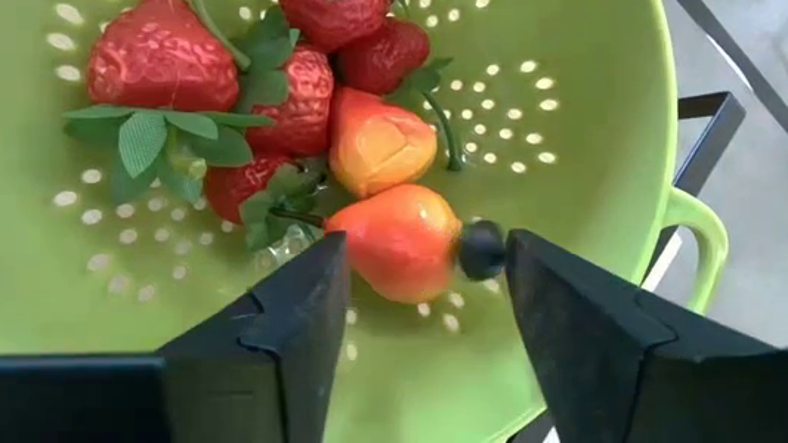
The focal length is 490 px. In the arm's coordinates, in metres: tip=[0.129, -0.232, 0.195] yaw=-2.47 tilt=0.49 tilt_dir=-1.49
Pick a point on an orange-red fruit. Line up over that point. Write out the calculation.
Orange-red fruit: at (395, 239)
Where the gripper would land: (419, 251)
Offset right in the picture ≈ -0.005 m
Offset up in the picture ≈ 0.003 m
Picture right, in the arm's axes = (cos(yaw), sin(yaw)) = (cos(-2.47), sin(-2.47)) = (-0.783, -0.622)
Picture up, in the arm's axes = (-sin(yaw), cos(yaw)) = (0.622, -0.783)
Move = offset right · picture right + offset up · picture up = -0.005 · (-0.783, -0.622) + 0.003 · (0.622, -0.783) = (0.006, 0.001) m
Target = tip + move = (0.129, -0.232) + (0.006, 0.001) = (0.135, -0.231) m
Length of the move = √(0.006² + 0.001²) = 0.006 m
Lined up already (within 0.02 m)? 0.006 < 0.02, so yes
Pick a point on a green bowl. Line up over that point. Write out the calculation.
Green bowl: at (589, 133)
Where the gripper would land: (419, 251)
Offset right in the picture ≈ 0.048 m
Offset up in the picture ≈ 0.030 m
Picture right, in the arm's axes = (cos(yaw), sin(yaw)) = (cos(-2.47), sin(-2.47)) = (-0.783, -0.622)
Picture up, in the arm's axes = (-sin(yaw), cos(yaw)) = (0.622, -0.783)
Move = offset right · picture right + offset up · picture up = 0.048 · (-0.783, -0.622) + 0.030 · (0.622, -0.783) = (-0.019, -0.053) m
Target = tip + move = (0.129, -0.232) + (-0.019, -0.053) = (0.110, -0.285) m
Length of the move = √((-0.019)² + (-0.053)²) = 0.056 m
Lined up already (within 0.02 m)? 0.056 ≥ 0.02, so no
